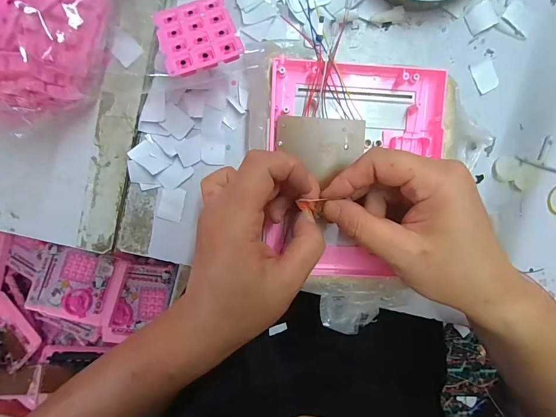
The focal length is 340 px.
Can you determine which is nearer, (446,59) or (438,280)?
(438,280)

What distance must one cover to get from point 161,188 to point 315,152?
13.7cm

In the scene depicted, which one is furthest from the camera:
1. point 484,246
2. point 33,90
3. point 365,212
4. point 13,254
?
point 13,254

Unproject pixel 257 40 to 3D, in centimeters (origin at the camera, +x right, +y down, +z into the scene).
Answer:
(-1.7, -13.9, 28.0)

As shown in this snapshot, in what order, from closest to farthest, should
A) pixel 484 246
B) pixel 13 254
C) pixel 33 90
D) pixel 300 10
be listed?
1. pixel 484 246
2. pixel 33 90
3. pixel 300 10
4. pixel 13 254

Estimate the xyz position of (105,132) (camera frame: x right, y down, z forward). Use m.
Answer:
(-0.141, -0.063, 0.287)

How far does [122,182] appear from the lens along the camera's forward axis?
0.959 feet

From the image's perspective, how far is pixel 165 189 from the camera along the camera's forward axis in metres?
0.298

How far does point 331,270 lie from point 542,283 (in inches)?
8.45

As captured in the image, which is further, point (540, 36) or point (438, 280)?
point (540, 36)

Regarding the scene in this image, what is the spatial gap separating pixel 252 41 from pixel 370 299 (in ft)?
0.771

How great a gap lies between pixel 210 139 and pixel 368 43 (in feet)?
0.522

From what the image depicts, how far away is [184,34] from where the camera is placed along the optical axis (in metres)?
0.230

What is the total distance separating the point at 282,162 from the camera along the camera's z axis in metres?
0.189

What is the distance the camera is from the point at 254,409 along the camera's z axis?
0.372 m

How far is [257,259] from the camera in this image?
192 millimetres

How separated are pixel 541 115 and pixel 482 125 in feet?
0.195

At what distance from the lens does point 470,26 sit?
281mm

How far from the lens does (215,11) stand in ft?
0.766

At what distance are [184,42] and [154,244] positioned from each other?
0.557ft

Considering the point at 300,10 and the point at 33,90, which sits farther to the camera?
the point at 300,10

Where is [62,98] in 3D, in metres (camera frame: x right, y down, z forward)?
(-0.150, -0.077, 0.246)

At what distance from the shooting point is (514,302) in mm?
182
